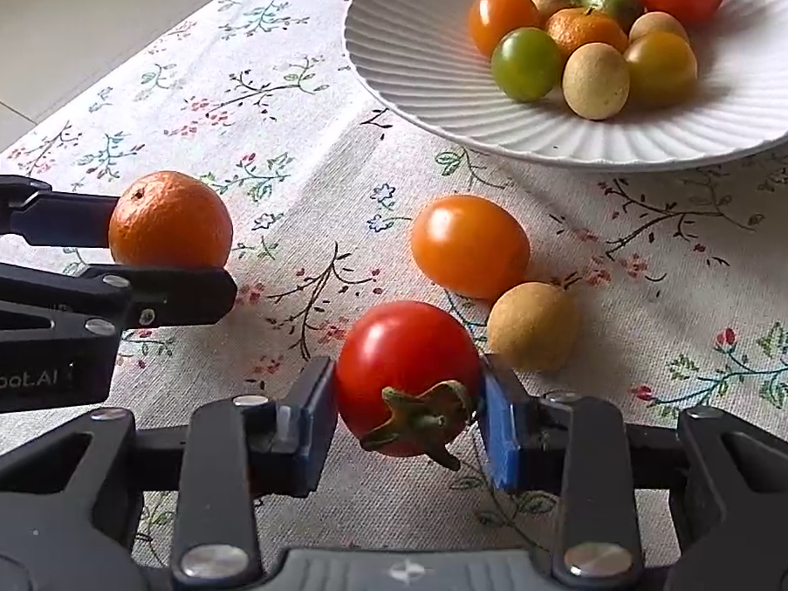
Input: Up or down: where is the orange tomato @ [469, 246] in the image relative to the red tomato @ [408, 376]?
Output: Up
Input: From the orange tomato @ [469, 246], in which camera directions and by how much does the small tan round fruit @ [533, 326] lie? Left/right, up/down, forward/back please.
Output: Right: 0.015 m; down: 0.020 m; back: 0.021 m
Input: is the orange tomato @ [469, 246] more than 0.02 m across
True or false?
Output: True
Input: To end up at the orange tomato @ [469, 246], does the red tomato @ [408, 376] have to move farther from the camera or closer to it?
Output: Farther
